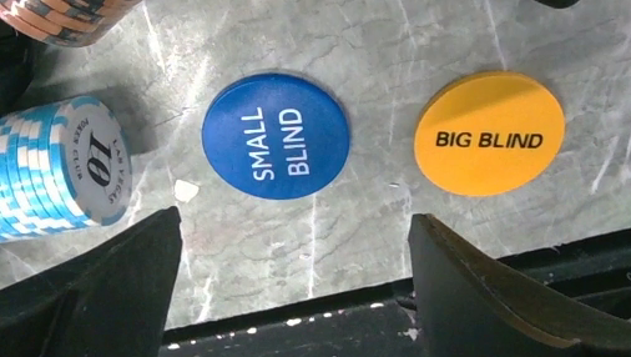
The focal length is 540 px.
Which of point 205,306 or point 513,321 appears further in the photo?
point 205,306

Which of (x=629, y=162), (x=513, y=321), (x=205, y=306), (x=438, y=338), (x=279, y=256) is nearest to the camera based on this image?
(x=513, y=321)

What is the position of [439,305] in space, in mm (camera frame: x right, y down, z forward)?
(26, 26, 113)

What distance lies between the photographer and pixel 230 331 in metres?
0.252

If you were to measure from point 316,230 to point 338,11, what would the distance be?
87mm

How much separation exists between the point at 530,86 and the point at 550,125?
0.65 inches

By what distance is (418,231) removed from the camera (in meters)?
0.136

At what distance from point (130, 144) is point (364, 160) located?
8.1cm

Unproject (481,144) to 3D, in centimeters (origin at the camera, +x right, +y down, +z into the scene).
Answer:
(5.4, -1.1, 17.7)

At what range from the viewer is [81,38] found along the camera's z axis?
12.6cm

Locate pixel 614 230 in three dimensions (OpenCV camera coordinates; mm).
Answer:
(113, 19, 205)

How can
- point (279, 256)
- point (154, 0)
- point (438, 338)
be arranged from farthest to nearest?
1. point (279, 256)
2. point (154, 0)
3. point (438, 338)

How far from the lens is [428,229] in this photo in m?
0.126

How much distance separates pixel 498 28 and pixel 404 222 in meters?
0.081

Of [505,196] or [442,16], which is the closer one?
[442,16]

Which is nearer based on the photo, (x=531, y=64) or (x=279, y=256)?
(x=531, y=64)

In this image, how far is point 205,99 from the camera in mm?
173

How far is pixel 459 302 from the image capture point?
0.318 ft

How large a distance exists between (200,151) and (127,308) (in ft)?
0.282

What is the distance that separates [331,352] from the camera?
0.849 feet

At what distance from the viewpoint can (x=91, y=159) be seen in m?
0.161

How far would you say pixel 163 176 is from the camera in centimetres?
19.4

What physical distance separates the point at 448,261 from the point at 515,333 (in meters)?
0.034
